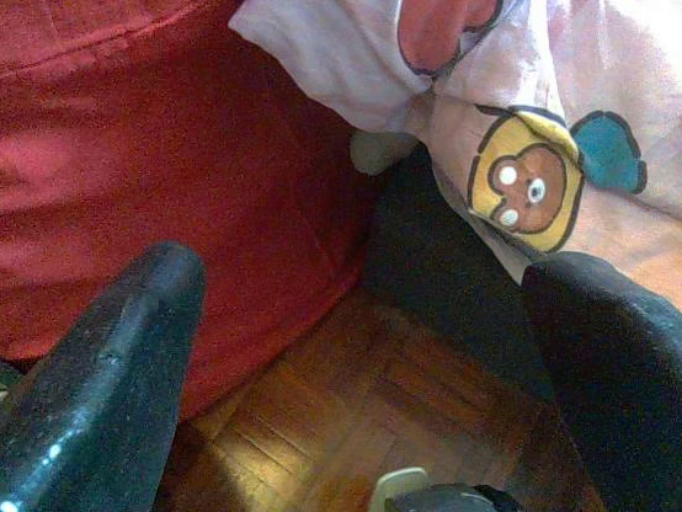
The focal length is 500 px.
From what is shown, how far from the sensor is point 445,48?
273mm

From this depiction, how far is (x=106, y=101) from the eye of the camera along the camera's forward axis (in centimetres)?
23.6

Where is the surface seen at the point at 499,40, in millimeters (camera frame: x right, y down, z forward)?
(84, -114, 260)

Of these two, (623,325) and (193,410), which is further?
(193,410)

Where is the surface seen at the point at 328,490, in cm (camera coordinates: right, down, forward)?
(-1.5, 25.9, 54.9)

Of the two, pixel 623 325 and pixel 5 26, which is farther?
pixel 5 26

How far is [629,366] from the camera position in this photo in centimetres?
7.1

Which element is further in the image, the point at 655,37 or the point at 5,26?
the point at 655,37

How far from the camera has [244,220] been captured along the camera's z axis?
40.9 centimetres

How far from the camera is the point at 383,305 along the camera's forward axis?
63.3 centimetres

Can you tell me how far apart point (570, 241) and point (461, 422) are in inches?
14.30

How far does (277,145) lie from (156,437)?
0.341 meters

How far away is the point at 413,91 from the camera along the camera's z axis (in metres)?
0.299

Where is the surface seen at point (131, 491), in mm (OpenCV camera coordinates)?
(-28, 31, 65)

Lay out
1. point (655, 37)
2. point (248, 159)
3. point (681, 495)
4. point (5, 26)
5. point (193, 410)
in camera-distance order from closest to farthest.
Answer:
point (681, 495), point (5, 26), point (655, 37), point (248, 159), point (193, 410)

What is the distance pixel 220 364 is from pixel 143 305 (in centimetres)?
46.6

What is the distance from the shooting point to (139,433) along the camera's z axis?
0.217 feet

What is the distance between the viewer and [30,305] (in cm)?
29.4

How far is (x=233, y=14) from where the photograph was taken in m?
0.261

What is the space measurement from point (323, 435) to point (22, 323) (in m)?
0.366

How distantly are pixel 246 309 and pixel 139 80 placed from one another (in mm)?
280

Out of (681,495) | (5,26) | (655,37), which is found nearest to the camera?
(681,495)

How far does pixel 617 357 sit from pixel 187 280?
0.069 m
